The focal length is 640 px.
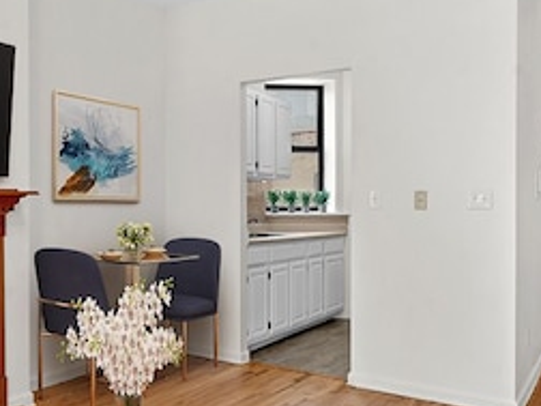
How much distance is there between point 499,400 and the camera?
3842mm

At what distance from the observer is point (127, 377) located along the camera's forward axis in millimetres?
1777

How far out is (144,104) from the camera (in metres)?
4.69

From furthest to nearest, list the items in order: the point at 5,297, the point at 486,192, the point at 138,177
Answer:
1. the point at 138,177
2. the point at 486,192
3. the point at 5,297

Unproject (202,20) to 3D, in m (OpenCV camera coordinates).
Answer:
(-0.52, -1.35, 4.79)

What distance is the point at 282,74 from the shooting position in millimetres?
4480

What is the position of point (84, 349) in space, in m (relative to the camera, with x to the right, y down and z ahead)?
(-0.55, 0.43, 1.81)

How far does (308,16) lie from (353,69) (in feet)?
1.63

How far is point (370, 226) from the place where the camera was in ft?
13.9

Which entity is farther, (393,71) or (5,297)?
(393,71)

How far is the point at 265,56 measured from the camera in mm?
4539

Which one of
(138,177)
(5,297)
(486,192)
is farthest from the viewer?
(138,177)

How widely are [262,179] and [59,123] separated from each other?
253 cm

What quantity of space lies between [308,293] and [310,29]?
2.36 metres

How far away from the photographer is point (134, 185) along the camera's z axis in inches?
179

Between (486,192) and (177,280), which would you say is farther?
(177,280)

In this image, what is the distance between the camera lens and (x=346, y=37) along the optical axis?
169 inches

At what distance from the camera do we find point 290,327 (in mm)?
5470

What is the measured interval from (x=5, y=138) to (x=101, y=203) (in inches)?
44.5

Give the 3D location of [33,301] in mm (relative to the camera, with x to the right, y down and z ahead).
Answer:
(-1458, 607, 3746)

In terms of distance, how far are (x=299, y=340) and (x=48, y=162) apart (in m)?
2.71

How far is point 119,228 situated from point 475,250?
2119 mm

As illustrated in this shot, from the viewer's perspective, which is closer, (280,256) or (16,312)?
(16,312)
